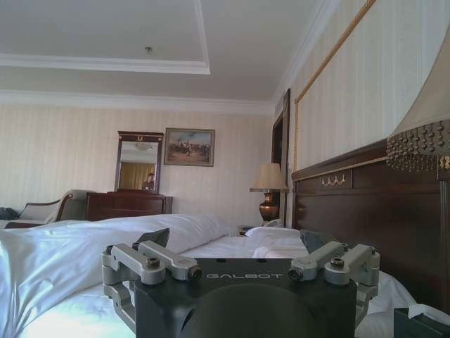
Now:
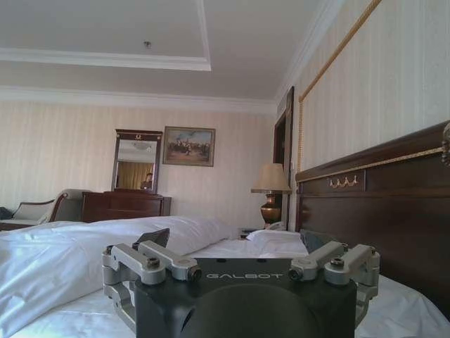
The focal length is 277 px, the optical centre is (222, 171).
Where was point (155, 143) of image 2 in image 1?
[156, 144]
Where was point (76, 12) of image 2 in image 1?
[81, 20]
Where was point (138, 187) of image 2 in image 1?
[140, 187]
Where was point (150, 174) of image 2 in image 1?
[152, 174]
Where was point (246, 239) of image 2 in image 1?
[245, 235]
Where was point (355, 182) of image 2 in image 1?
[343, 180]
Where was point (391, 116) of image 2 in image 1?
[374, 120]
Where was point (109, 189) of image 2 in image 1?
[112, 189]
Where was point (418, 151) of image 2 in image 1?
[393, 153]
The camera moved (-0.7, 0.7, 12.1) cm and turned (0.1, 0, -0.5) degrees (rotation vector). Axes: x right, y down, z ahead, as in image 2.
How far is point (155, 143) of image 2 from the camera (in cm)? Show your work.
Same point in image 1: (156, 144)
Lens distortion: small
With the camera's turn undone = (156, 144) rotated by (-0.1, 0, 0.5) degrees = (156, 144)
Shift in x = 156 - 155 = 1 px, too small to triangulate
Depth: about 424.0 cm
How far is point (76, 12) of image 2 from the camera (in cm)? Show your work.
Same point in image 1: (81, 20)
Lens distortion: small
With the camera's turn undone = (81, 20) rotated by (-0.1, 0, 0.5) degrees = (82, 19)
Shift in y = 19 - 12 = 7 px, too small to triangulate
Depth: about 259.3 cm
